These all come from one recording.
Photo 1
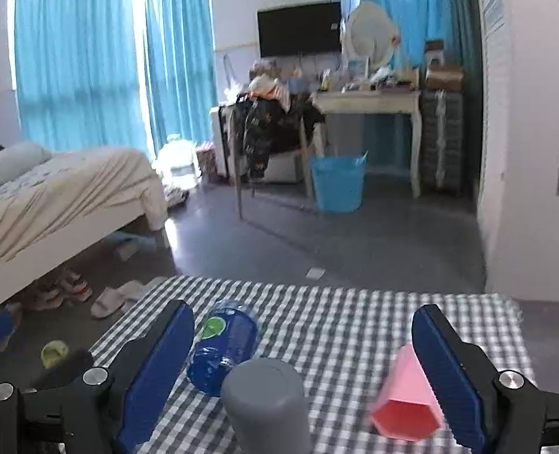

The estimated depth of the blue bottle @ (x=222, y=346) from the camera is 0.36m.
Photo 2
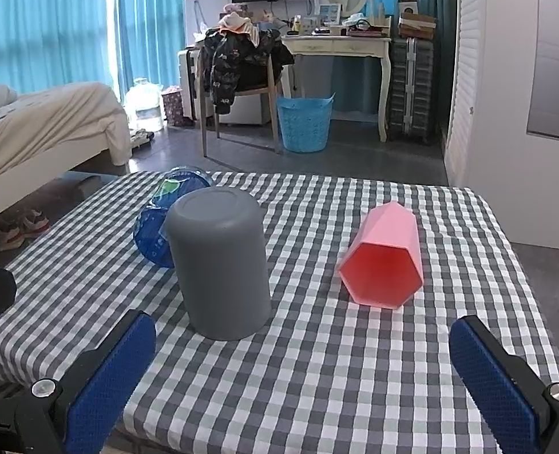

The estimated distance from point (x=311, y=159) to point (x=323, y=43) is 0.81m.
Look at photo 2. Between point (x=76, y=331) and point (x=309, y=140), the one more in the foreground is point (x=76, y=331).
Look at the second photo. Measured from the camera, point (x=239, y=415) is 0.20m away.
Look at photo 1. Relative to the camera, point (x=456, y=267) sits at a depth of 1.44m.
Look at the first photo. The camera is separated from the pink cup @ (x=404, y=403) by 0.27m.
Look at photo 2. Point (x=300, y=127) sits 2.02m from the camera.
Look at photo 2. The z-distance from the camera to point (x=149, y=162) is 2.14m.
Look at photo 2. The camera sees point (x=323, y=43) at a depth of 2.06m.
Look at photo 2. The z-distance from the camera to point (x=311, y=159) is 2.01m.
